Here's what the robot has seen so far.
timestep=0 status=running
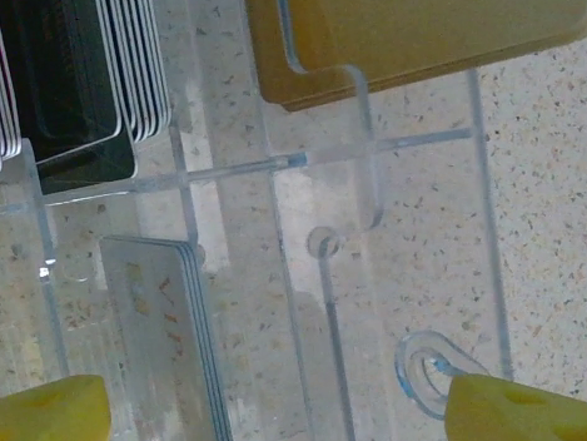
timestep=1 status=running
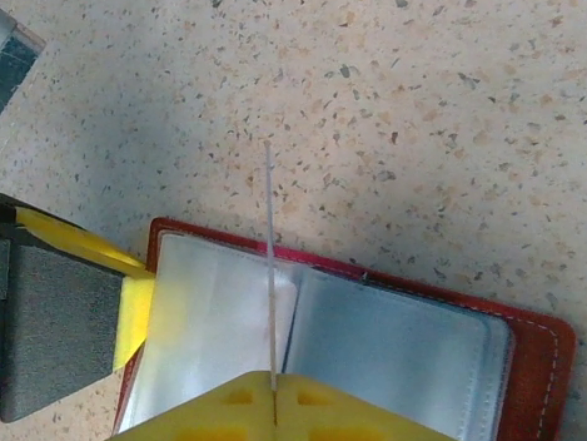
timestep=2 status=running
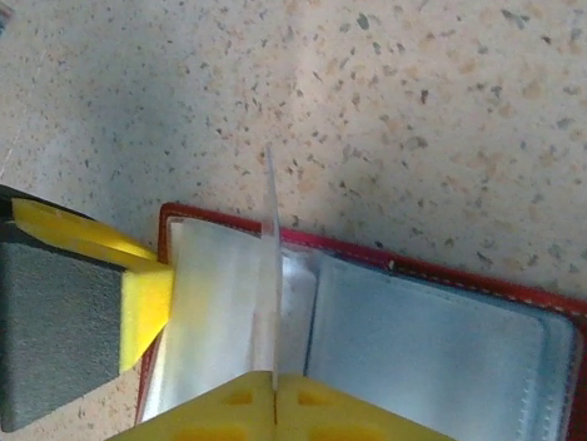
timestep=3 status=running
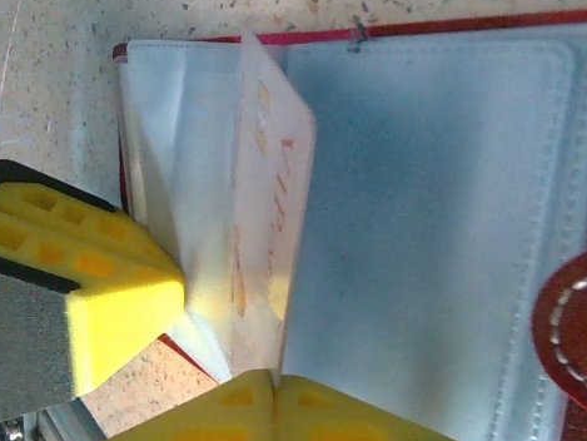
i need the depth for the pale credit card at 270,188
Approximately 4.1 inches.
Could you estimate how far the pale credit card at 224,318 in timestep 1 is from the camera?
The depth is 6.6 inches.
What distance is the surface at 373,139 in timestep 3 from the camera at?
4.1 inches.
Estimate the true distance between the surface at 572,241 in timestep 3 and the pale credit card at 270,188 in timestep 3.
It's about 2.2 inches.
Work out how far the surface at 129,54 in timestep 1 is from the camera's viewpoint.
Maybe 8.9 inches.
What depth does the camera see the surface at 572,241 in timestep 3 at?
Estimated at 3.2 inches.
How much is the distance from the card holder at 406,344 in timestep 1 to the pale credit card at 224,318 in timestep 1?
About 2.5 inches apart.
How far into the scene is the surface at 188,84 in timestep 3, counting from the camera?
I'd estimate 5.6 inches.
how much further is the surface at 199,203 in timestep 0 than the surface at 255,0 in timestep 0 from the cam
The surface at 199,203 in timestep 0 sits 2.8 inches further back.
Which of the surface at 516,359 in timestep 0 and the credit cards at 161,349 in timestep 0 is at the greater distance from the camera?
The surface at 516,359 in timestep 0 sits farther back.
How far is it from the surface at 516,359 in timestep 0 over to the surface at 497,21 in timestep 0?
7.8 inches or so.
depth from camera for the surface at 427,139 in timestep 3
Depth: 3.8 inches.
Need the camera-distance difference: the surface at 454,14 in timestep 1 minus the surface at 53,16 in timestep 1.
Something like -4.9 inches.
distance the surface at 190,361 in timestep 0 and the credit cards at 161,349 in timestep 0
~0.5 inches
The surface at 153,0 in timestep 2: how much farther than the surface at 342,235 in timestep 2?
The surface at 153,0 in timestep 2 is farther by 2.2 inches.
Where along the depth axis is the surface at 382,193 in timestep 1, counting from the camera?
Roughly 6.0 inches.
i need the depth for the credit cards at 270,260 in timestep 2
I'd say 5.9 inches.
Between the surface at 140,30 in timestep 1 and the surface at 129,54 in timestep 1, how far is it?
Estimated: 0.5 inches.
